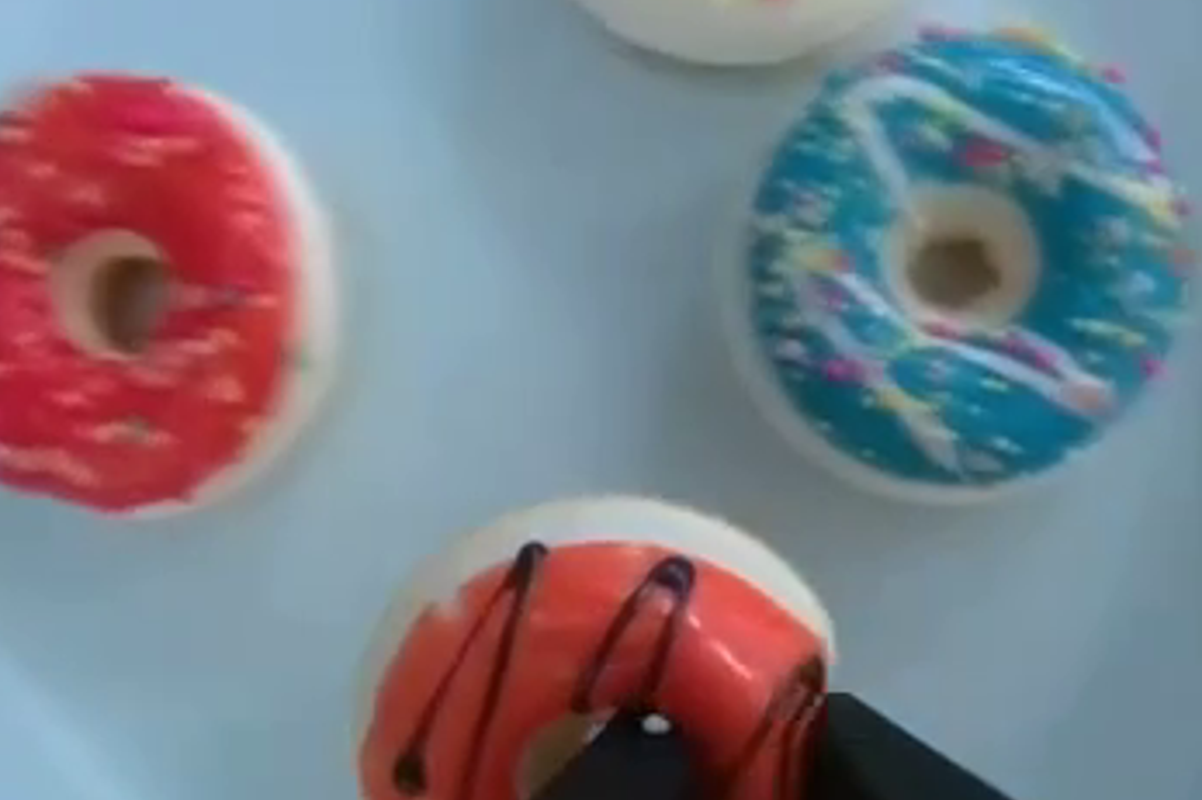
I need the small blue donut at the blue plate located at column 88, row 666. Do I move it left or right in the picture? left
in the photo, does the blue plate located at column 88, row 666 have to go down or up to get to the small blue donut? up
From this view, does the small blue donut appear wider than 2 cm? yes
